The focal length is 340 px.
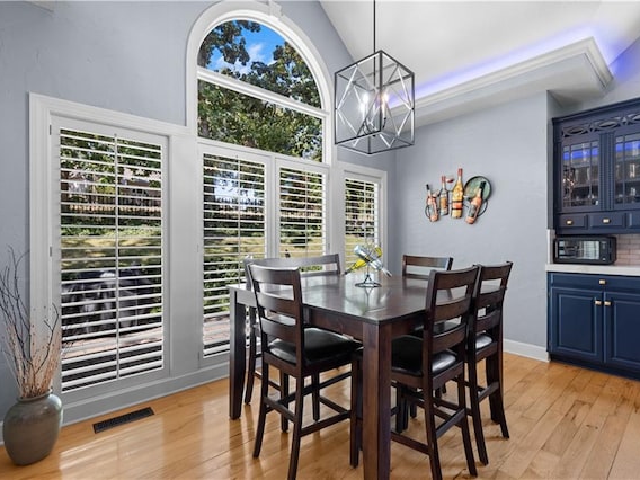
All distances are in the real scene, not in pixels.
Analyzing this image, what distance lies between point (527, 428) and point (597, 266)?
182cm

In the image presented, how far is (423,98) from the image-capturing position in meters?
3.99

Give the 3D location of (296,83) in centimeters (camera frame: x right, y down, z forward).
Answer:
(-25, -171, 375)

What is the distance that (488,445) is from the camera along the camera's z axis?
2.02 meters

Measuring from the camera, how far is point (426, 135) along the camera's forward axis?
4.46 metres

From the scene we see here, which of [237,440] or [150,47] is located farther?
[150,47]

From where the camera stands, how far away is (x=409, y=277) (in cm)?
282

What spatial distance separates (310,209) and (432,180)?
1725mm

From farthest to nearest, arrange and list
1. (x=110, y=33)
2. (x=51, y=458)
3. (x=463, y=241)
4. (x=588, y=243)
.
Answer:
1. (x=463, y=241)
2. (x=588, y=243)
3. (x=110, y=33)
4. (x=51, y=458)

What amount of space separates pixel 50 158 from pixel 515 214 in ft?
13.5

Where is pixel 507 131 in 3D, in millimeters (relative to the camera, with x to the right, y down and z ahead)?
(2059, -1192, 3695)

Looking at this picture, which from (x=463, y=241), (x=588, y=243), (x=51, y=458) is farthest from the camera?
(x=463, y=241)

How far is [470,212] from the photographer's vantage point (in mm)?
3981

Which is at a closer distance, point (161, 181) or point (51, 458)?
point (51, 458)

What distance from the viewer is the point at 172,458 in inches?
77.6

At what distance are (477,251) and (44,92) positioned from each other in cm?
415

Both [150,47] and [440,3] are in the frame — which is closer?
[150,47]

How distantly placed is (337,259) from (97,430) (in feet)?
6.87

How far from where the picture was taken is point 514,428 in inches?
86.2

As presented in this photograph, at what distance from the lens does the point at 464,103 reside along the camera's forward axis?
3735mm

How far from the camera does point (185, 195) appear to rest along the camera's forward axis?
2.83 metres

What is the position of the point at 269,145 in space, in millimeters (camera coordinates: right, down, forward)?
(-500, -945, 3450)

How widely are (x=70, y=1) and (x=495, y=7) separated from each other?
3478 millimetres
